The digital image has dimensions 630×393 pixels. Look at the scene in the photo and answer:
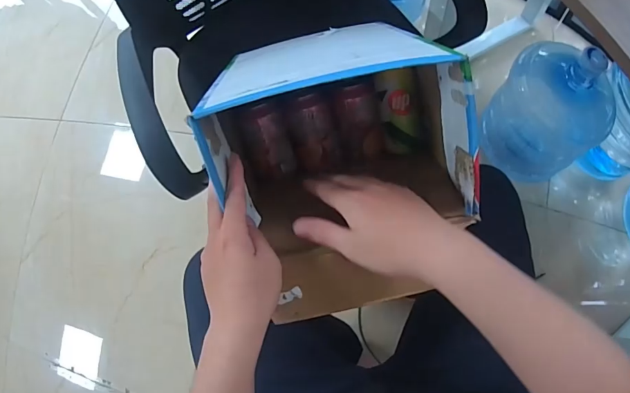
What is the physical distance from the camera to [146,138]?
1.968 feet

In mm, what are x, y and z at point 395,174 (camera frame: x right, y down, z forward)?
(114, -33, 597)

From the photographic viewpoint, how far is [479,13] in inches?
25.21

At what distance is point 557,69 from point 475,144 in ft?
1.691

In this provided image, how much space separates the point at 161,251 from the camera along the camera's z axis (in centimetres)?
118.5

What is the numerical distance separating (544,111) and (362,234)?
0.710 m

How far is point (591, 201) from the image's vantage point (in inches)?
44.82

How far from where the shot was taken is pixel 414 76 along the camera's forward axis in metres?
0.548

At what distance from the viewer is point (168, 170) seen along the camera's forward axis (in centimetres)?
60.4

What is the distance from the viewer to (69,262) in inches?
47.01

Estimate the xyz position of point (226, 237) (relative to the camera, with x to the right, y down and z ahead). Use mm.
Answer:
(-82, 37, 388)

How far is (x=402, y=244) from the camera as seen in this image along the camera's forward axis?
36.0cm

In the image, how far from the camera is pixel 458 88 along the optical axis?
1.274 feet

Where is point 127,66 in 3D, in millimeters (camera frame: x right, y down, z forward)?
(-312, -228, 645)

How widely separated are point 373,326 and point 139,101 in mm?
768
